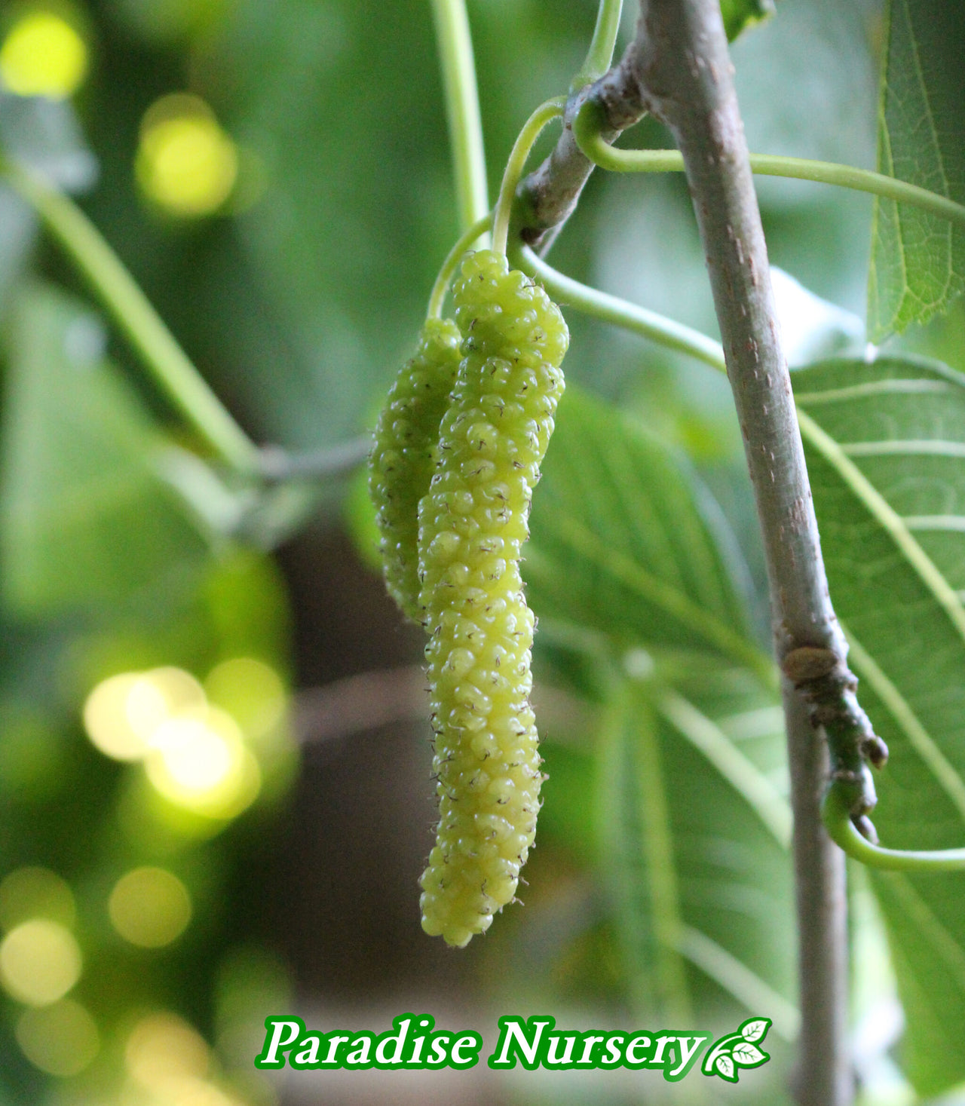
Compute the depth of the curved stem at pixel (621, 312) in camera coordinates. Use cm. Round it. Write numbers in words.
twenty centimetres
Less than 8 centimetres from the camera: is that where the elongated white mulberry fruit at pixel (485, 593) is?
nope
I'd like the distance from the camera to the spot at (530, 196). Use cm. Round it. Write numbers in words.
nineteen centimetres
please estimate depth for the spot at (958, 87)
Use cm. Round it. Write numbers in words.
eighteen centimetres
How far away from the viewer does the spot at (675, 55) sit in cm? Round it. Write numbers in words.
seventeen centimetres
